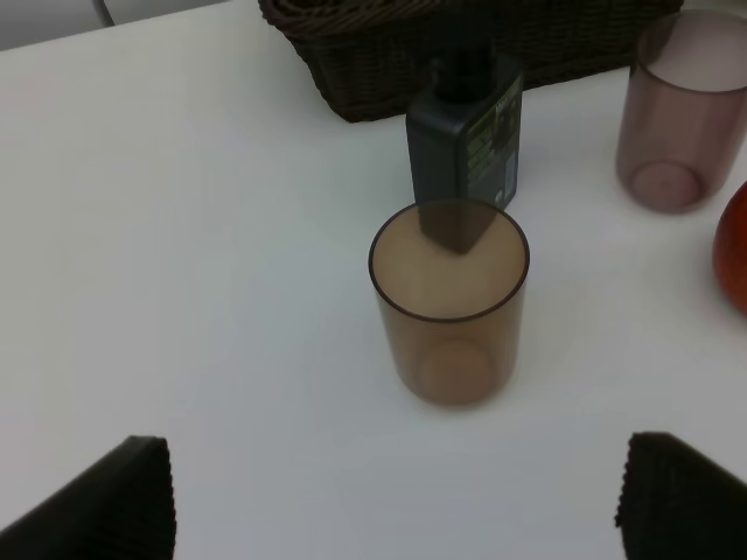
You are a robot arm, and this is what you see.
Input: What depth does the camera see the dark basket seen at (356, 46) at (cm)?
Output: I'd estimate 46.0 cm.
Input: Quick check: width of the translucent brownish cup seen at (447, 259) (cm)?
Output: Around 6.4 cm across.
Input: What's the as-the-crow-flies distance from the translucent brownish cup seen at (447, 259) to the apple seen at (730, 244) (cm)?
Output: 14.5 cm or so.
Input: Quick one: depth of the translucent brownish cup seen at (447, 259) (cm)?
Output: 36.7 cm or so.
